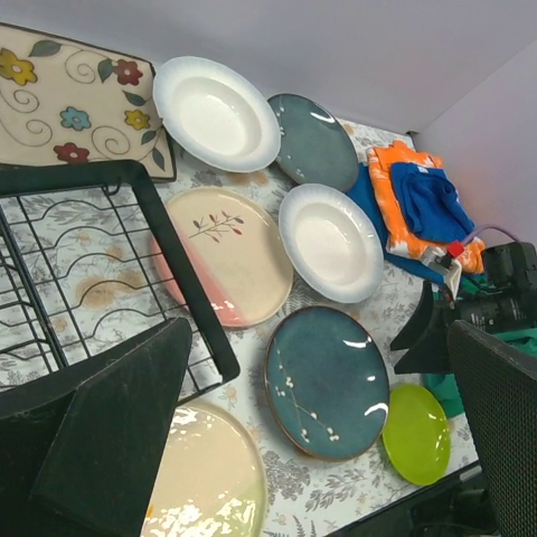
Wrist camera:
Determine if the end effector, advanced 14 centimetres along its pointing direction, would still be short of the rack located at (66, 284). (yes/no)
Yes

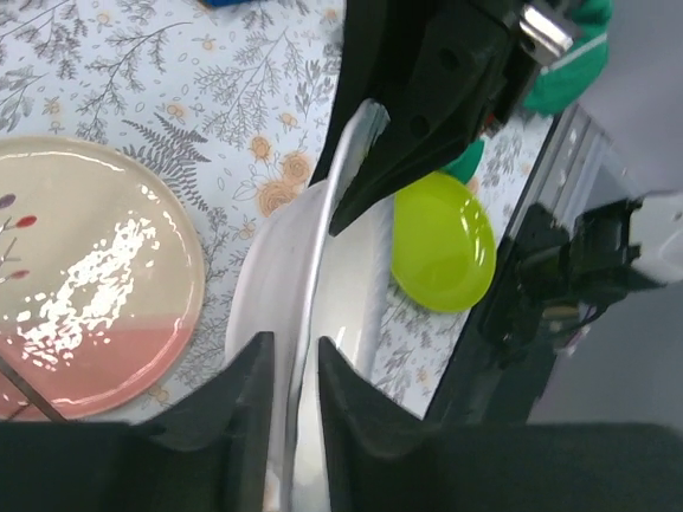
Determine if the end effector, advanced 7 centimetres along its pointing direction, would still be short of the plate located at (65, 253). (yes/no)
Yes

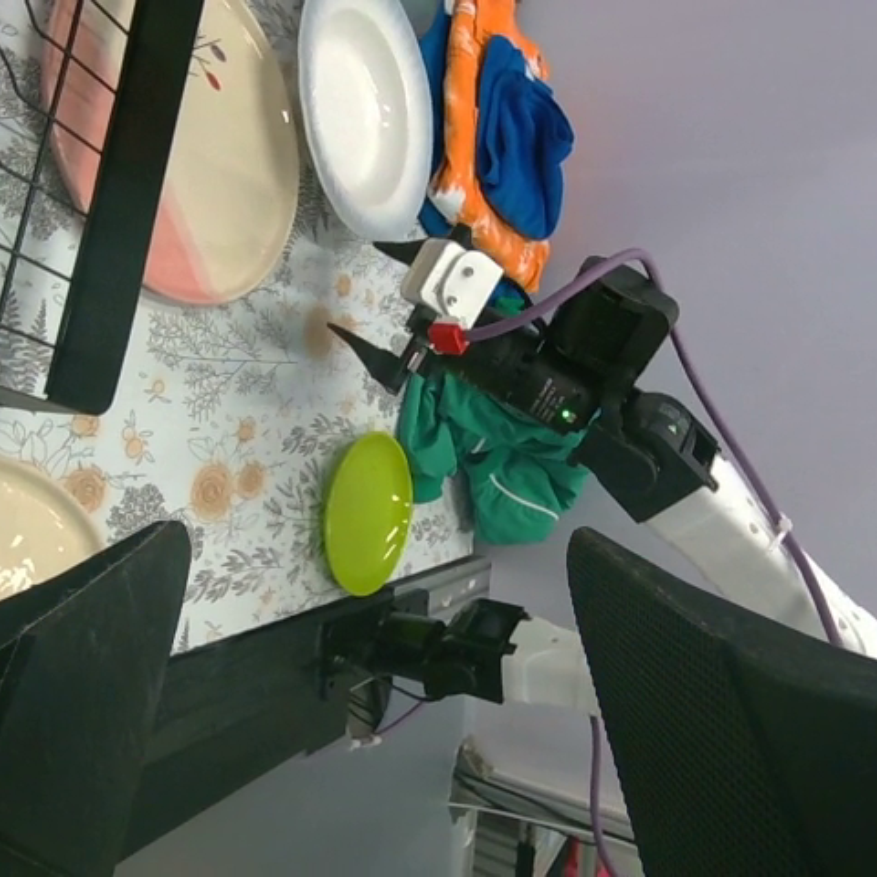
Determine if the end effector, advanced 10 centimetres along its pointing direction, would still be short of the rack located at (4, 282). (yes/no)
Yes

